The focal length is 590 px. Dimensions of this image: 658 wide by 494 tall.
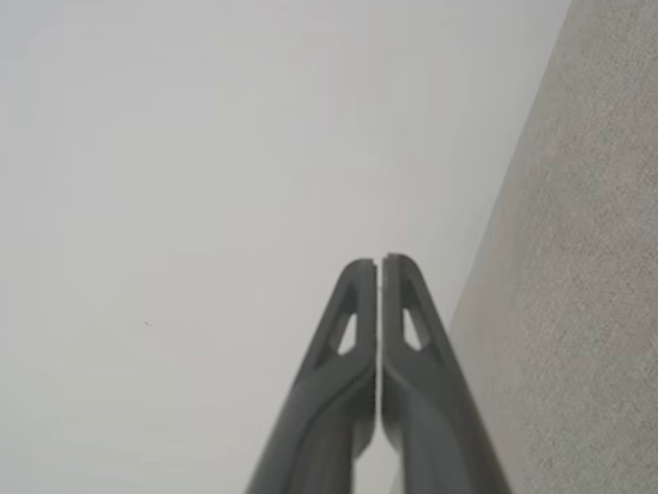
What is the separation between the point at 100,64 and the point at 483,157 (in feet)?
1.321

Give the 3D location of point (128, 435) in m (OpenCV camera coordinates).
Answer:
(-0.261, 0.245, 0.828)

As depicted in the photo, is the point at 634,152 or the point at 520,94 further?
the point at 520,94

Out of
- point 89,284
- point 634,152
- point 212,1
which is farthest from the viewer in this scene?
point 89,284

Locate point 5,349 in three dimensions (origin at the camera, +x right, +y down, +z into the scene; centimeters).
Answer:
(-38.3, 11.9, 74.3)

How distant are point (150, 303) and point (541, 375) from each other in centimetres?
51.4

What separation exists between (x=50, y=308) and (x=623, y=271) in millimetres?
647

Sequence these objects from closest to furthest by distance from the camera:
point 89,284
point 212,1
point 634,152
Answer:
point 634,152, point 212,1, point 89,284

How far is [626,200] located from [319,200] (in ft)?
1.403

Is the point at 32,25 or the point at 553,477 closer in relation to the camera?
the point at 553,477

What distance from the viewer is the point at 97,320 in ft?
2.386

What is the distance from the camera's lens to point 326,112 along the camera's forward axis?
0.598 meters

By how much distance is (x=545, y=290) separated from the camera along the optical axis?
322mm

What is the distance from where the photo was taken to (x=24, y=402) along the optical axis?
2.586ft

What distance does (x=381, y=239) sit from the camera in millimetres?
683

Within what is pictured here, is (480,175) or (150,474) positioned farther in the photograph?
(150,474)

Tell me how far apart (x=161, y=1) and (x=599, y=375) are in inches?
18.90

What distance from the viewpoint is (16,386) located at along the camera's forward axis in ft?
2.541

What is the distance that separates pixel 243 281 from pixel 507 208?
381 mm

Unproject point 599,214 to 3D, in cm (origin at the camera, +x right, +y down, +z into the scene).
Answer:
(12.8, -1.5, 27.1)

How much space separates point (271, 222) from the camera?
66.7 cm

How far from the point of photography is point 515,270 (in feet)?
1.220

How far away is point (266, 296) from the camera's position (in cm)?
72.0
